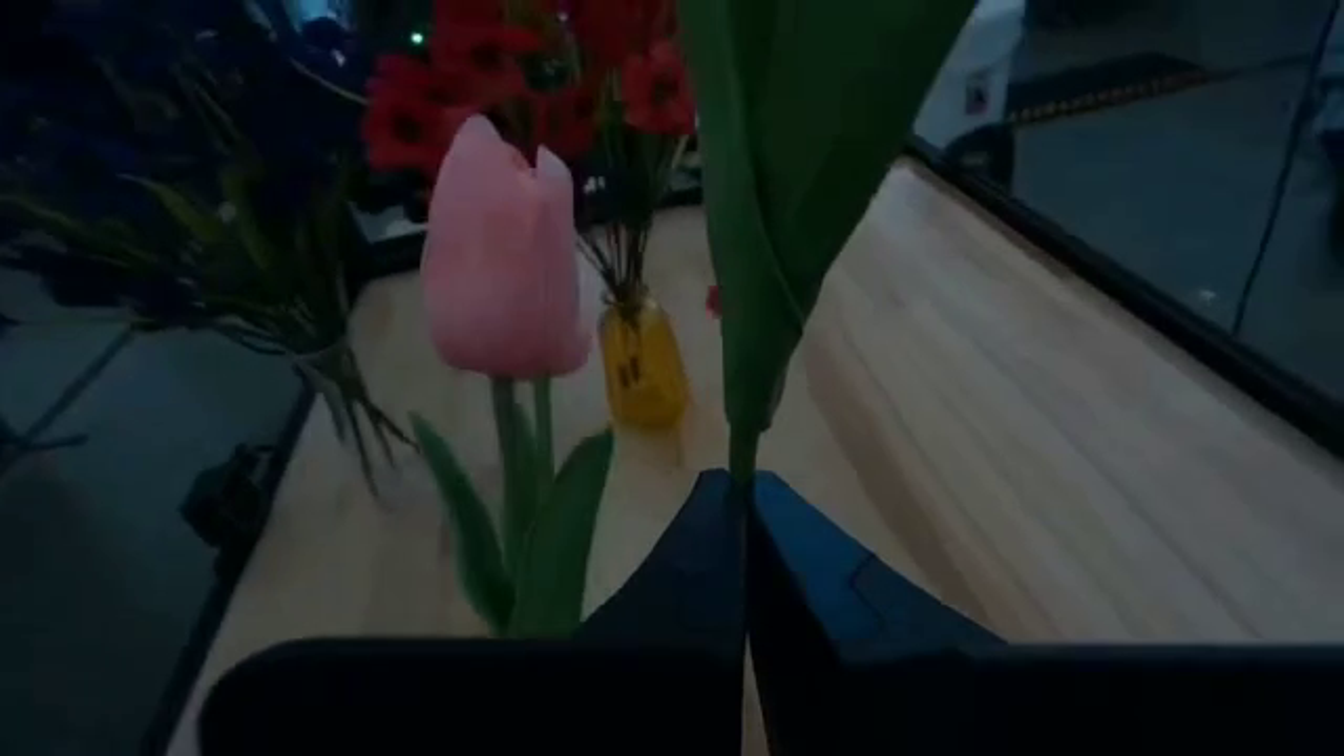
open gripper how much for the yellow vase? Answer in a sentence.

The physical width of the yellow vase comes out to 5.8 cm.

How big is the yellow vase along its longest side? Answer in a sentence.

The estimated length of the yellow vase is 10.1 cm.

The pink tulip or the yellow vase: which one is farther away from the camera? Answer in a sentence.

In this photo, of the pink tulip and the yellow vase, the more distant one is the yellow vase.

